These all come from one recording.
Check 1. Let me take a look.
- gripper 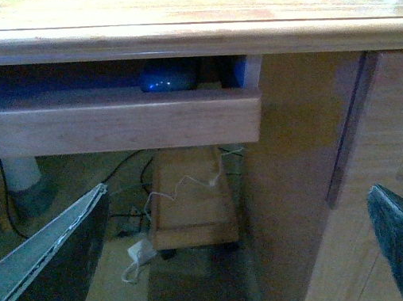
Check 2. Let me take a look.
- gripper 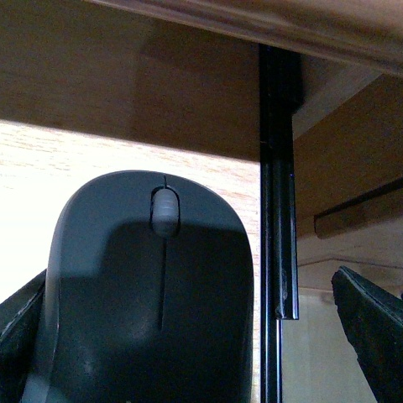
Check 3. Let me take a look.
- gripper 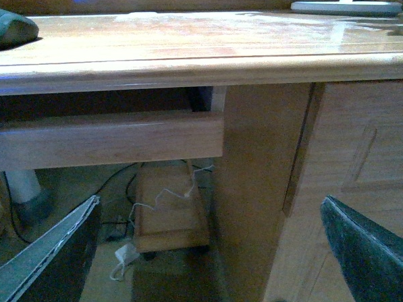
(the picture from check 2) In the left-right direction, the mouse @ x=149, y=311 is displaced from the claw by 0.5 in left.
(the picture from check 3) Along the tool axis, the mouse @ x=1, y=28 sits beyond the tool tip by 8.6 in.
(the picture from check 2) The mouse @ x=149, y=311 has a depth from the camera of 3.2 in.
